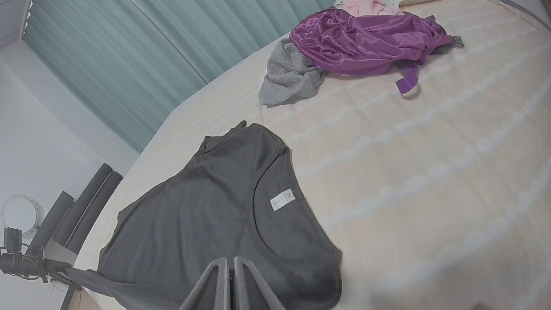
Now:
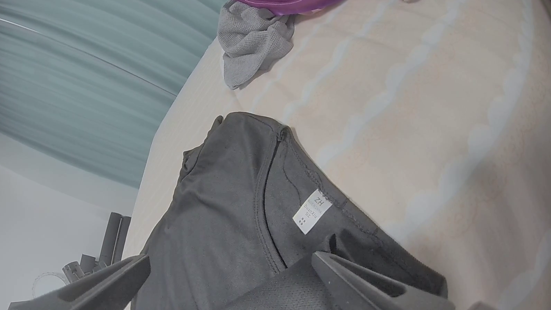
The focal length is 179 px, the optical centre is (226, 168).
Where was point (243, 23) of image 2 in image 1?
[289, 62]
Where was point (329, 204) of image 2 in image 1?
[293, 198]
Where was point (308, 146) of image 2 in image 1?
[295, 163]
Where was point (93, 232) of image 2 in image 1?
[80, 174]
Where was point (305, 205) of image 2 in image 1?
[280, 195]
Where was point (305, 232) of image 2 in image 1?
[274, 209]
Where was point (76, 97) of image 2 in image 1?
[115, 46]
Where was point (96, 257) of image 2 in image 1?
[75, 199]
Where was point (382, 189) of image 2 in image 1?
[324, 199]
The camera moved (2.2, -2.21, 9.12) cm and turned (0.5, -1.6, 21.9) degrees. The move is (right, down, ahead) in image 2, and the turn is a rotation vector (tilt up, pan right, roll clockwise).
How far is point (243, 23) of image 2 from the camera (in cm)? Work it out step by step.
Match in image 1: (289, 62)
Lens distortion: too large to triangulate
Depth by eye ≈ 24.8 cm
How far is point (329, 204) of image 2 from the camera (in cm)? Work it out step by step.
Match in image 1: (293, 198)
Lens distortion: too large to triangulate
Depth by eye ≈ 11.8 cm
